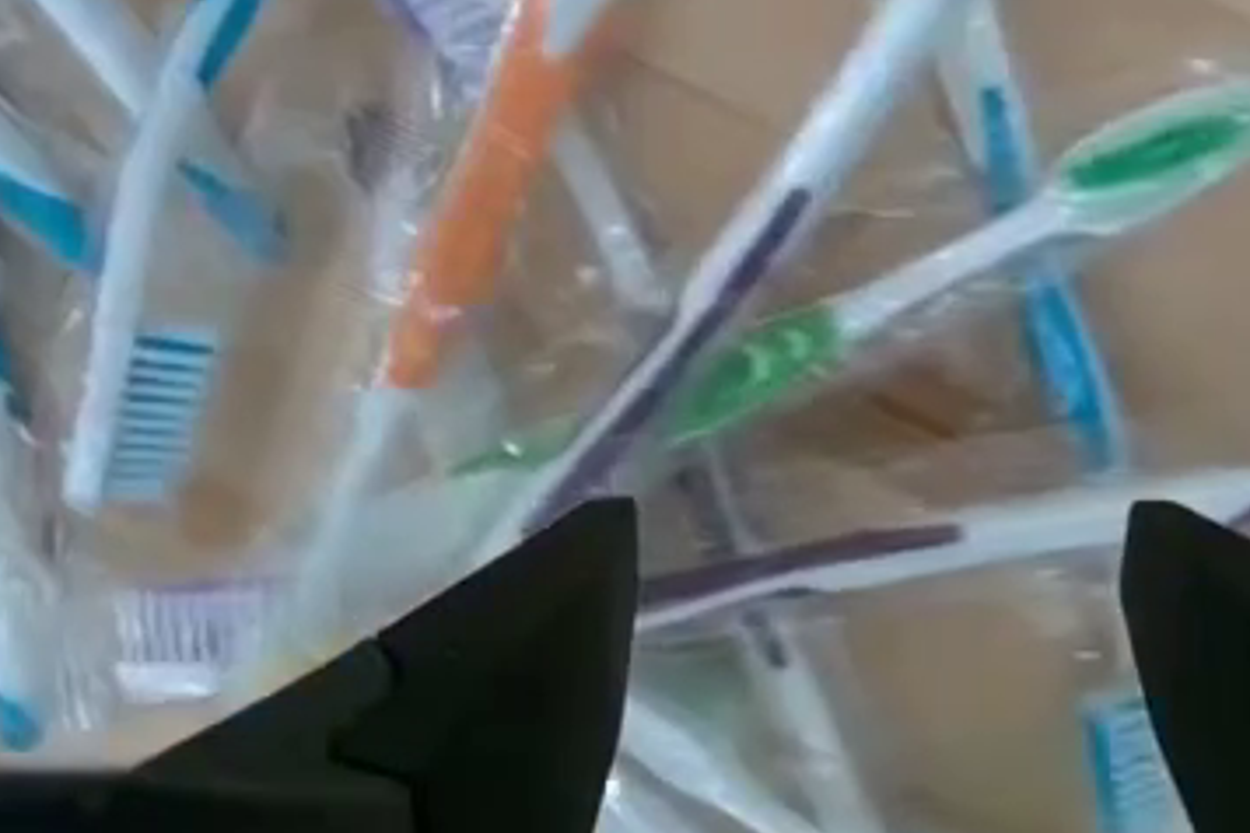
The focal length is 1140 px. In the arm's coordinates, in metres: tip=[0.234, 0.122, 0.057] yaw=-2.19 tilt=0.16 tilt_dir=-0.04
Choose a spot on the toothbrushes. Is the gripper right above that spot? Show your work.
Toothbrushes: pixel (702, 316)
Going straight down, the gripper lands at: (883, 376)
Error right in the image: about -0.027 m
Error up in the image: about 0.010 m
Image right, in the arm's axes = (cos(yaw), sin(yaw)) = (cos(-2.19), sin(-2.19)) = (-0.580, -0.814)
Image up, in the arm's axes = (-sin(yaw), cos(yaw)) = (0.814, -0.580)
Move = error right * image right + error up * image up = -0.027 * (-0.580, -0.814) + 0.010 * (0.814, -0.580) = (0.024, 0.016) m
New position = tip + move = (0.234, 0.122) + (0.024, 0.016) = (0.258, 0.138) m
Length of the move = sqrt(0.024^2 + 0.016^2) = 0.029 m
Lined up (within 0.02 m)? 0.029 >= 0.02, so no
